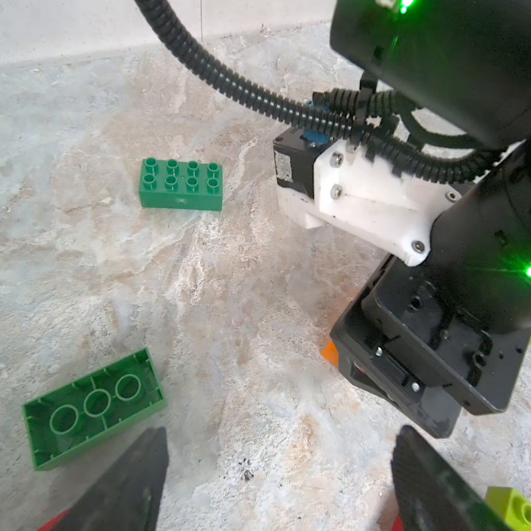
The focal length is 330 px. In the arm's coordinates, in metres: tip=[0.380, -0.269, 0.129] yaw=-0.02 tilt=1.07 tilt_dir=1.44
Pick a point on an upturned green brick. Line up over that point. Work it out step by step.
Upturned green brick: at (94, 408)
Spot straight below the gripper: (241, 462)
Offset right in the image ~ -0.081 m
Offset up in the image ~ 0.021 m
Image right, in the arm's axes = (cos(yaw), sin(yaw)) = (cos(-0.02), sin(-0.02)) = (1.000, -0.020)
Image up, in the arm's axes = (-sin(yaw), cos(yaw)) = (0.020, 1.000)
Move = offset right * image right + offset up * image up = -0.081 * (1.000, -0.020) + 0.021 * (0.020, 1.000) = (-0.081, 0.023) m
Target = tip + move = (0.380, -0.269) + (-0.081, 0.023) = (0.299, -0.246) m
Distance to move = sqrt((-0.081)**2 + 0.023**2) = 0.084 m
Already lined up (within 0.02 m)? 0.084 >= 0.02, so no
